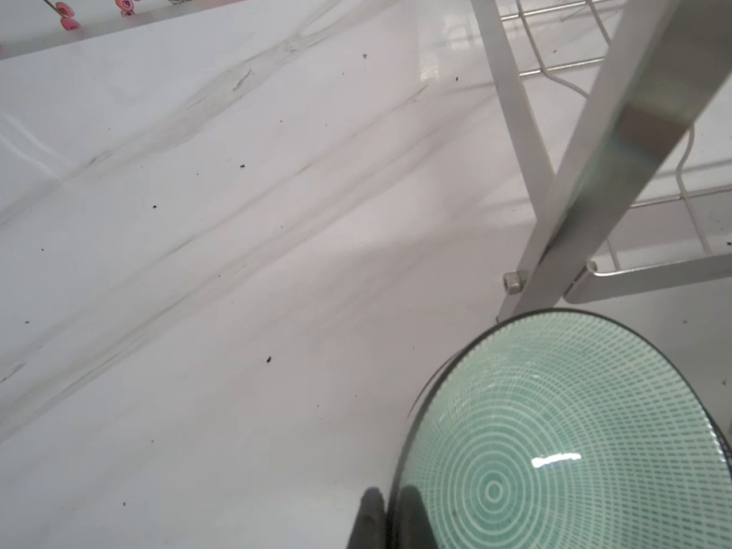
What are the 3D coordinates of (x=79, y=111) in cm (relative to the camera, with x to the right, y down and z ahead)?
(-21.6, -11.5, 31.6)

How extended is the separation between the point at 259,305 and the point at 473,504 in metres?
0.151

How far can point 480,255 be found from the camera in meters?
0.215

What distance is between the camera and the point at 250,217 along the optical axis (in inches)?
9.94

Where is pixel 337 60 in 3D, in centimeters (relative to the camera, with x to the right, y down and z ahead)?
(-1.9, -14.4, 28.9)

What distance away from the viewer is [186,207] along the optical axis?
26.4 cm

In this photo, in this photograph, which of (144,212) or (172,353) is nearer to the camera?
(172,353)

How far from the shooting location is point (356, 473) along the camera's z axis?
0.186 m

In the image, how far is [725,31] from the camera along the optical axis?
56 mm

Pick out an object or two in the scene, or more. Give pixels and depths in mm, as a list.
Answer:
- celadon bowl (563, 493): 135 mm

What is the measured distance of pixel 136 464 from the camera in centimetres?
20.8

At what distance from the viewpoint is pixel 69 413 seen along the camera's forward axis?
8.89 inches

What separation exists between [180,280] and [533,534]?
223 millimetres

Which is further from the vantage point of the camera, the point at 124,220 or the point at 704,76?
the point at 124,220

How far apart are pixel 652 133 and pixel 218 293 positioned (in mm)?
220

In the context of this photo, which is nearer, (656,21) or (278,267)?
(656,21)

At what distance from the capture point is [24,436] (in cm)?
22.6

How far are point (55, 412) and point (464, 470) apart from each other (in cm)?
23.0
